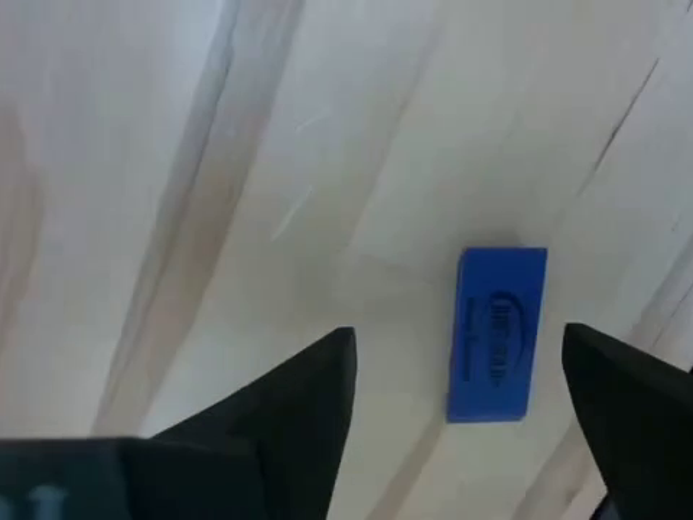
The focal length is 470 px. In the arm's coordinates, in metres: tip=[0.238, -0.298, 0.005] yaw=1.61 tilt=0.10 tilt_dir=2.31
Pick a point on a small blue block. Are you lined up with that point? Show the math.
Small blue block: at (497, 335)
Spot straight below the gripper: (453, 334)
Gap right in the picture ≈ 0.011 m
Gap up in the picture ≈ -0.001 m
Picture right, in the arm's axes = (cos(yaw), sin(yaw)) = (cos(1.61), sin(1.61)) = (-0.039, 0.999)
Picture up, in the arm's axes = (-sin(yaw), cos(yaw)) = (-0.999, -0.039)
Move = gap right × picture right + gap up × picture up = 0.011 × (-0.039, 0.999) + (-0.001) × (-0.999, -0.039) = (0.001, 0.011) m
Target = tip + move = (0.238, -0.298) + (0.001, 0.011) = (0.239, -0.287) m
Distance to move = √(0.001² + 0.011²) = 0.011 m
Lined up (within 0.02 m)? 0.011 < 0.02, so yes
